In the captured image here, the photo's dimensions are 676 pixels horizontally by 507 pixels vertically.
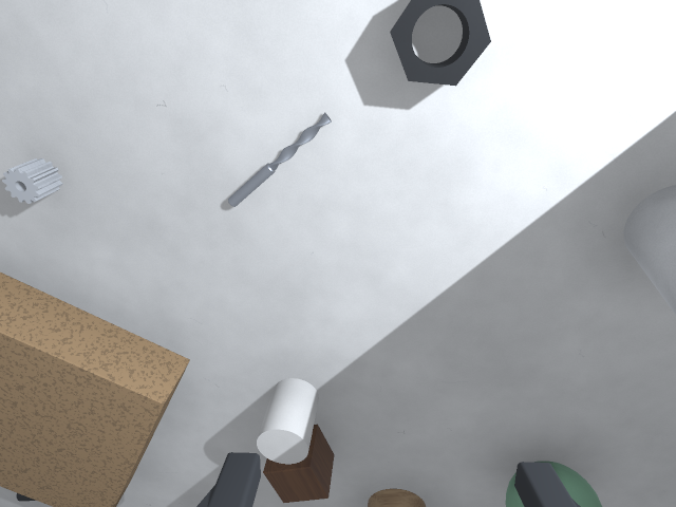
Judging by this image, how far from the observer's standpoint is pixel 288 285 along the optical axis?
284 mm

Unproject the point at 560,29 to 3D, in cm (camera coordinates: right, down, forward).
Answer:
(10.4, -10.5, 19.6)

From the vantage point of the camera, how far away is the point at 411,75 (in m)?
0.194

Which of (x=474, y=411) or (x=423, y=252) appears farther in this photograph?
(x=474, y=411)

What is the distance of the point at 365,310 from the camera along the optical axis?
0.287 meters

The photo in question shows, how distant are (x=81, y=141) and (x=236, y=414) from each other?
9.37 inches

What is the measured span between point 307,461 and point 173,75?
27.8cm

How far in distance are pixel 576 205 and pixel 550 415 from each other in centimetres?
17.0

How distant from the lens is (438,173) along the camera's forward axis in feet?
0.772

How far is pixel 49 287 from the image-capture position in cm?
31.0

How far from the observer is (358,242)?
0.860 feet

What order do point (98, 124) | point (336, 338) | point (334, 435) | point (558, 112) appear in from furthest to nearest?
1. point (334, 435)
2. point (336, 338)
3. point (98, 124)
4. point (558, 112)

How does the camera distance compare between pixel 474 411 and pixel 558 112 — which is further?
pixel 474 411

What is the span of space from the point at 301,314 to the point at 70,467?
0.239 m

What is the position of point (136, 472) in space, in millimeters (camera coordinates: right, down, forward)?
(-199, 216, 414)

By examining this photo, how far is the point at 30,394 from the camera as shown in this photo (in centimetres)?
30.2

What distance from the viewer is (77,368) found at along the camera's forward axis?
0.927 ft
